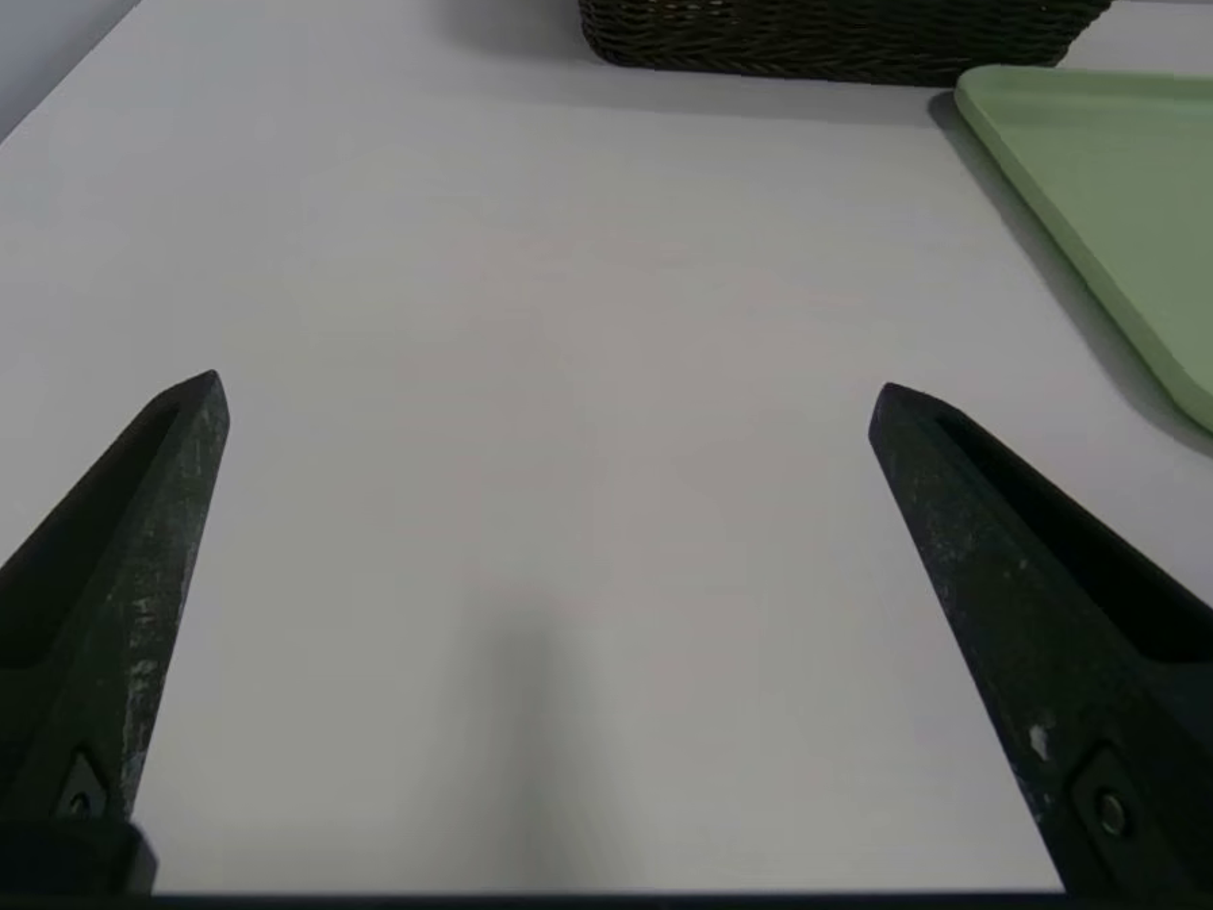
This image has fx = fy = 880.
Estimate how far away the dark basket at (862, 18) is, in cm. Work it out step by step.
True size ~ 24.0 cm
Opposite edges: (580, 12), (1102, 12)
Apparent size = 1102 - 580 = 522 px
Depth = focal length * true size / apparent size = 880 * 24.0 / 522 = 40.5 cm
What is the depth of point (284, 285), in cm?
29.9
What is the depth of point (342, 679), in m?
0.193
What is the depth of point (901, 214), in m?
0.347
